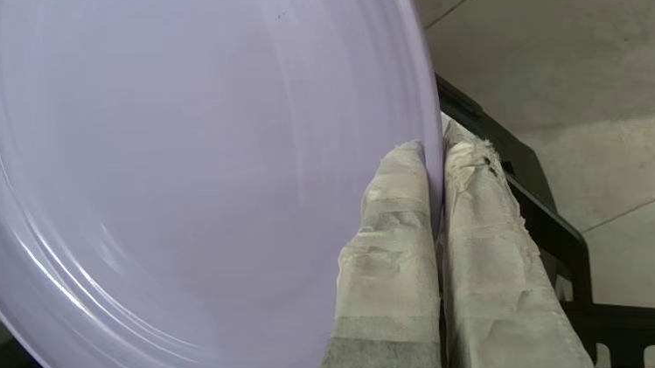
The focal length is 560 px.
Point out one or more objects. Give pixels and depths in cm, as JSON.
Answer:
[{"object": "plate", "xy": [159, 131], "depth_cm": 19.8}]

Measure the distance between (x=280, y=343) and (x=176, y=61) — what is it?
0.10 m

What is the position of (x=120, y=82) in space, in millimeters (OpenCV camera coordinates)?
(-69, -34, 199)

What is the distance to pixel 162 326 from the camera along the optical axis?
212 mm

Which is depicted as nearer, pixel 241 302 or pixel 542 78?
pixel 241 302

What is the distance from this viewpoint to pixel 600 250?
680 millimetres

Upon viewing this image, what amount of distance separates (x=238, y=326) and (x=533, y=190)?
1.401ft

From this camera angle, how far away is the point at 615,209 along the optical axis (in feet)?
2.15

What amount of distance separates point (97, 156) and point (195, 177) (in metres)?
0.04

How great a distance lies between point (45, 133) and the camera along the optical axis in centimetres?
21.5

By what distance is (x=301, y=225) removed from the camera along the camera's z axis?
182 millimetres

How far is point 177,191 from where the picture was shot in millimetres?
203

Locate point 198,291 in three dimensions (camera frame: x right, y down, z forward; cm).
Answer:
(-4.5, 3.9, 20.7)

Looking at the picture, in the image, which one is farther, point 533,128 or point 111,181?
point 533,128

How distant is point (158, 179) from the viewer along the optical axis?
0.671 ft

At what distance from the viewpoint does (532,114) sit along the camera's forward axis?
2.202 ft

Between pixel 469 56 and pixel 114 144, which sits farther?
pixel 469 56

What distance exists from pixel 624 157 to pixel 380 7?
0.60m
